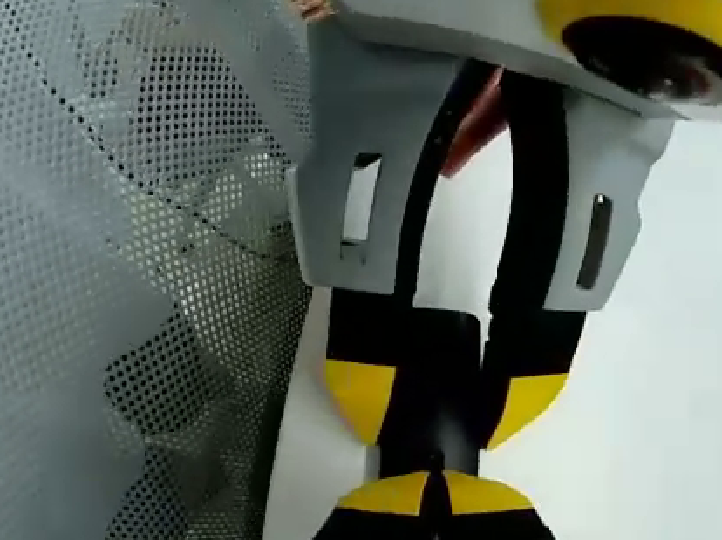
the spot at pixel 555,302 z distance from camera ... 9 centimetres
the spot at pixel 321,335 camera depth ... 16 centimetres
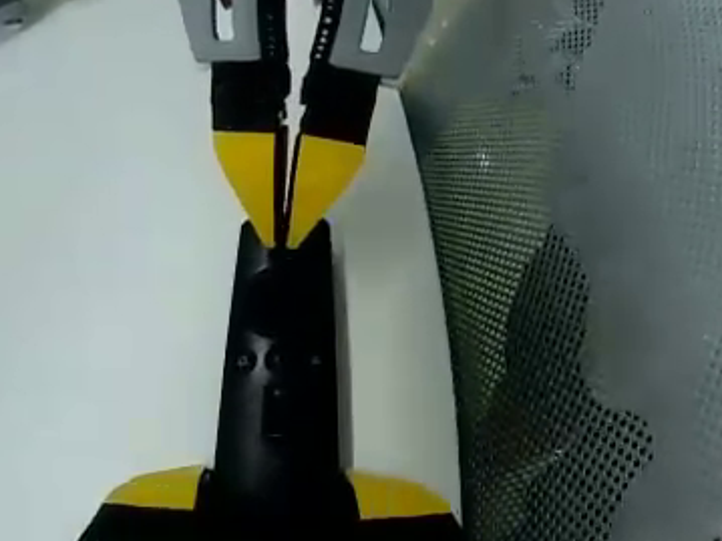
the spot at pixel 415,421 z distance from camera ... 14 centimetres
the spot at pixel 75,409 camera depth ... 12 centimetres
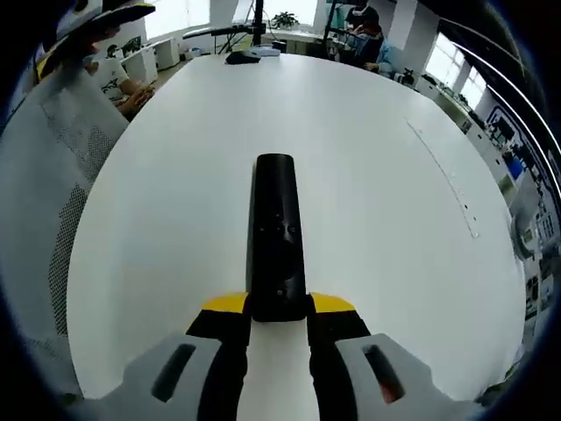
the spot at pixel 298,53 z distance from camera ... 173 centimetres
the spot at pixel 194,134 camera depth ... 21 centimetres
